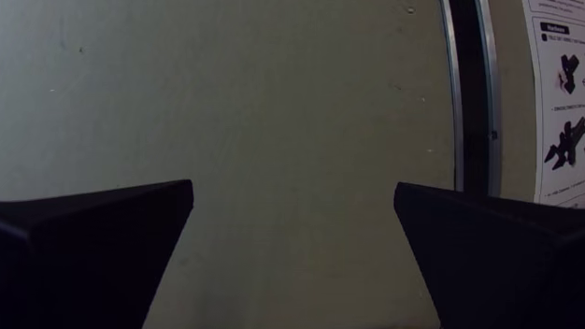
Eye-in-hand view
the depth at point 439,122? Roughly 21 in from the viewpoint.
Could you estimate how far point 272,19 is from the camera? 19 in, roughly.
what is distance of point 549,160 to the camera About 21 in.
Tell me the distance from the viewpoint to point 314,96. It's 20 in away.
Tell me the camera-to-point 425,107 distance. Estimated at 20 in.
